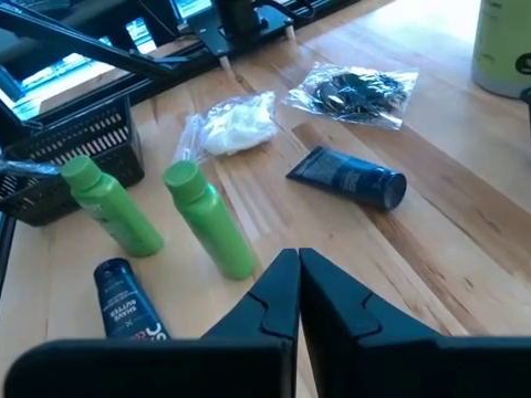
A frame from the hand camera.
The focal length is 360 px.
(1) To give the bottles at column 208, row 226 more sideways clearance from the tube, which way should the bottles at column 208, row 226 be slid in the image, right or left?
(A) left
(B) right
Solution: (A)
(2) Viewed from the camera, which direction does the bottles at column 208, row 226 move if it trades places with the tube: right or left?
(A) left
(B) right
Solution: (B)
